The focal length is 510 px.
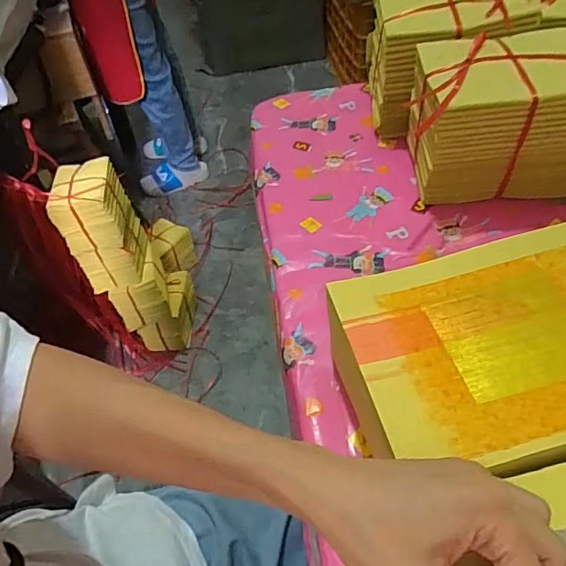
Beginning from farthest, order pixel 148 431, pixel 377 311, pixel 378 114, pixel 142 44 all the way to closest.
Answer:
pixel 142 44 > pixel 378 114 > pixel 377 311 > pixel 148 431

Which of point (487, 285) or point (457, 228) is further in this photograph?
point (457, 228)

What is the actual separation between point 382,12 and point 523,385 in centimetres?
44.1

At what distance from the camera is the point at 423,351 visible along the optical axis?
1.159 feet

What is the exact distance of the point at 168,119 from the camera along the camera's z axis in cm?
155.9

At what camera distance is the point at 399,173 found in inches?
23.16

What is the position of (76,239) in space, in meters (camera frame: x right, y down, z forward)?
(-0.437, -0.093, 1.080)

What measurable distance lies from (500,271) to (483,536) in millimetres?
224

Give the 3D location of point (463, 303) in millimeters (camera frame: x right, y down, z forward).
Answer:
(134, 15, 378)

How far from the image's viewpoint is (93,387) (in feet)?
0.98

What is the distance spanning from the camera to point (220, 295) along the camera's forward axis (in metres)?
1.49

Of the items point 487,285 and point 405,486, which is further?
point 487,285

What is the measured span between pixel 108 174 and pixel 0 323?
0.83 metres

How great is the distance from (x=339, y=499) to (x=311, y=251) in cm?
32.3

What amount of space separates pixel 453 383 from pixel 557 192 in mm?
318

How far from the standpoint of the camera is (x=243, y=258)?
1536mm

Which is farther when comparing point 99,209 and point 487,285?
point 99,209

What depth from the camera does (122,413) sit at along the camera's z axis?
288 millimetres

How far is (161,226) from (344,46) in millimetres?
946

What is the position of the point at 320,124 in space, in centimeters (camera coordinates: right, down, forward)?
(4.9, -20.8, 66.7)

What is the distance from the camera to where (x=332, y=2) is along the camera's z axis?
180.5 centimetres

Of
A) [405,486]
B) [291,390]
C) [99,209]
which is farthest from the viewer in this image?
[99,209]

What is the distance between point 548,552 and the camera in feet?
0.78
